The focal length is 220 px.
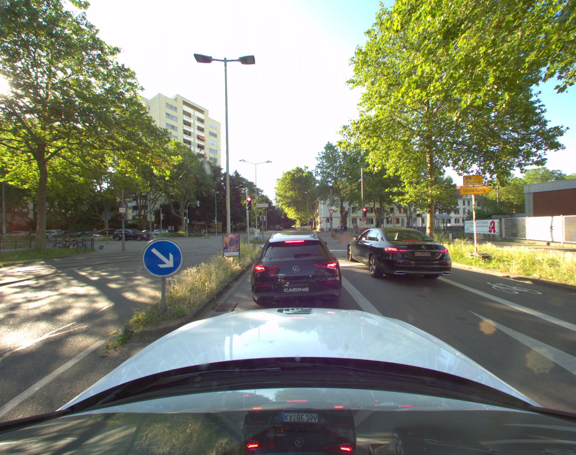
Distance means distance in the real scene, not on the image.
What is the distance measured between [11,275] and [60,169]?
11473 millimetres

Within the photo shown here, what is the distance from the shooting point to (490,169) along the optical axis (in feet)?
51.0

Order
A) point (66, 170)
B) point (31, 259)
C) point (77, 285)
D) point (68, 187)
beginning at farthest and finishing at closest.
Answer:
point (68, 187)
point (66, 170)
point (31, 259)
point (77, 285)

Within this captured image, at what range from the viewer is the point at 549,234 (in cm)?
1320

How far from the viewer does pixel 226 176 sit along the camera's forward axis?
8.43 meters

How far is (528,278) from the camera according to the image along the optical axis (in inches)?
231

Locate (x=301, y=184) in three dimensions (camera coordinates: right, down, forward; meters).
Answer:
(2.74, -11.73, 61.72)

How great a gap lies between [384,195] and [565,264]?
32.7m

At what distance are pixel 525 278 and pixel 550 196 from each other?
853 inches

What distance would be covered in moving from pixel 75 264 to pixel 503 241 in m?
27.1

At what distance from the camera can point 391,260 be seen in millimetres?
5502

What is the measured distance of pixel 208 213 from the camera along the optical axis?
176ft

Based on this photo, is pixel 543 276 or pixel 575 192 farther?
pixel 575 192

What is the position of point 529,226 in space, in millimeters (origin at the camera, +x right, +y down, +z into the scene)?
(16322, 41, 14819)

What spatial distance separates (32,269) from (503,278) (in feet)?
56.6

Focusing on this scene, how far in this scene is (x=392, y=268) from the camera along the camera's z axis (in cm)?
539

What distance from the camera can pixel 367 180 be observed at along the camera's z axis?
3350 centimetres

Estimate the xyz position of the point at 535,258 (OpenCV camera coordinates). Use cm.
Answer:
(891, 116, 787)

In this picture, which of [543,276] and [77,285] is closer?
[543,276]

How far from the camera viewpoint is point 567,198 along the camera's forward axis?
18.4m

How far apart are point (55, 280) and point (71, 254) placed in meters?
9.10

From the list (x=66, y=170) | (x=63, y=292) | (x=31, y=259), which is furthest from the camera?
(x=66, y=170)

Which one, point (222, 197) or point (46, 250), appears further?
point (222, 197)
